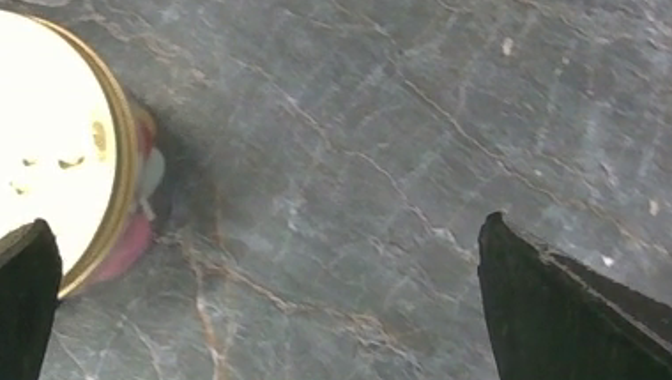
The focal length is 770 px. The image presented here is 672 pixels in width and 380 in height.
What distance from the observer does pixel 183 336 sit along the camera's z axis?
259 mm

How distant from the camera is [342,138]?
266 millimetres

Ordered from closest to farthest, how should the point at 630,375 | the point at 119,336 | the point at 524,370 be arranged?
1. the point at 630,375
2. the point at 524,370
3. the point at 119,336

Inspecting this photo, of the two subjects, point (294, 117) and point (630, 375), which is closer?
point (630, 375)

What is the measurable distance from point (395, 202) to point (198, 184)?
68mm

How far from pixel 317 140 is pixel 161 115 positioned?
0.056 m

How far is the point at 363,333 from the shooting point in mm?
260

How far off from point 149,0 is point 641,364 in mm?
226

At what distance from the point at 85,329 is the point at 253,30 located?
11.9cm

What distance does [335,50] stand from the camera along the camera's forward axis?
269 mm

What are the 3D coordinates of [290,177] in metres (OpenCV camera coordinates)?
(-0.016, -0.004, 0.265)

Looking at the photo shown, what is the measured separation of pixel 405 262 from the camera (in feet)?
0.861

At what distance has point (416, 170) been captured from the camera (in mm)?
265

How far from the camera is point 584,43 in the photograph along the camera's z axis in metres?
0.270

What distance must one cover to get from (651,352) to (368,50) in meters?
0.194

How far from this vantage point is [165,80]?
0.877ft

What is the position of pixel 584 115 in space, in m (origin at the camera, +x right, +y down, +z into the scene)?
(0.084, -0.026, 0.268)

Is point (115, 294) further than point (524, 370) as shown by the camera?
Yes

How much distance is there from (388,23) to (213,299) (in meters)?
0.114

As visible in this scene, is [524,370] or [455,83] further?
[455,83]

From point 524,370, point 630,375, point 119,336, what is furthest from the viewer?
point 119,336

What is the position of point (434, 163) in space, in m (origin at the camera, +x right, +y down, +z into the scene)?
(0.033, -0.009, 0.266)

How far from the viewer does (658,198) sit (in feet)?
0.872
